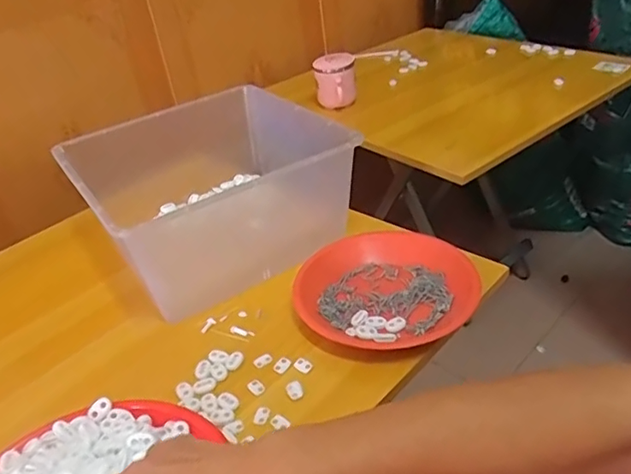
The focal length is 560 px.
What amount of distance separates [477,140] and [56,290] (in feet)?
3.640

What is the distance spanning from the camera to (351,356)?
0.555 metres

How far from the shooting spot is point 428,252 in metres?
0.646

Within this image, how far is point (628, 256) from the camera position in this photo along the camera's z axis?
1.306 metres

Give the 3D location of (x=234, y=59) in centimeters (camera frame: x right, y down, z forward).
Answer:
(-17.3, -37.9, 119.5)

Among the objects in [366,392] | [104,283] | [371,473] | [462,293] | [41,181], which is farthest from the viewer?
[41,181]

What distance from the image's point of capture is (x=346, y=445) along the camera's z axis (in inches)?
12.88

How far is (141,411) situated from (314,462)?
0.737ft

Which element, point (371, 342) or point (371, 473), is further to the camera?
point (371, 342)

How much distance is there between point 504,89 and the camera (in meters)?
1.282

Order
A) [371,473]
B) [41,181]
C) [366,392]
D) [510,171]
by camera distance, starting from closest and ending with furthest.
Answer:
[371,473] → [366,392] → [41,181] → [510,171]

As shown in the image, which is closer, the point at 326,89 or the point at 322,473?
the point at 322,473

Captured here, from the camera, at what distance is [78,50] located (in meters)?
0.937

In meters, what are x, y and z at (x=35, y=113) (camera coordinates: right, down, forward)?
(-0.461, -0.203, 0.921)

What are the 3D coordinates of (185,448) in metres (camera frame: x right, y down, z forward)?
(-0.082, 0.134, 0.354)

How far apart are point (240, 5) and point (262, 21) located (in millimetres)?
59

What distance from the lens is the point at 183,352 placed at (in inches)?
23.26

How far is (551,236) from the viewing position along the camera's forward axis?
53.92 inches

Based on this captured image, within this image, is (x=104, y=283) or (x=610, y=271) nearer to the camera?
(x=104, y=283)

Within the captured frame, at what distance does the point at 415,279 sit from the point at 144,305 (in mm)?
310

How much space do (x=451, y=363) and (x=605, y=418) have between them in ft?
2.830

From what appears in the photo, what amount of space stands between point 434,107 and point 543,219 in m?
0.393

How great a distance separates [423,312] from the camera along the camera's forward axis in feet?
1.920
